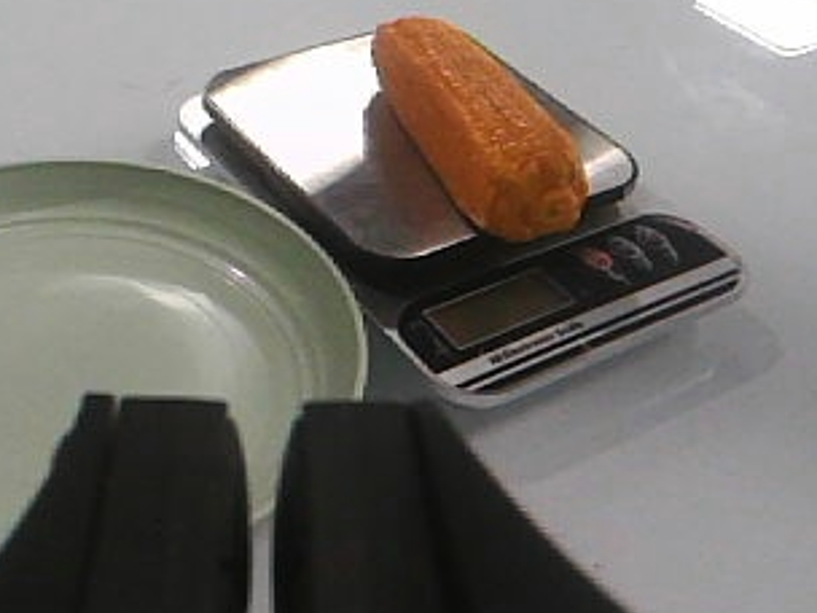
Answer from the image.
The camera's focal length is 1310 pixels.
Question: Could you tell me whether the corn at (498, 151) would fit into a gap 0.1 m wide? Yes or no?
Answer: yes

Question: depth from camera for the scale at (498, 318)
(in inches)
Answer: 18.2 in

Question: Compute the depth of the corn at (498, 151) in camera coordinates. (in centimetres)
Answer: 45.6 cm

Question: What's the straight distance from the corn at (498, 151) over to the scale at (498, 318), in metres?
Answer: 0.059 m

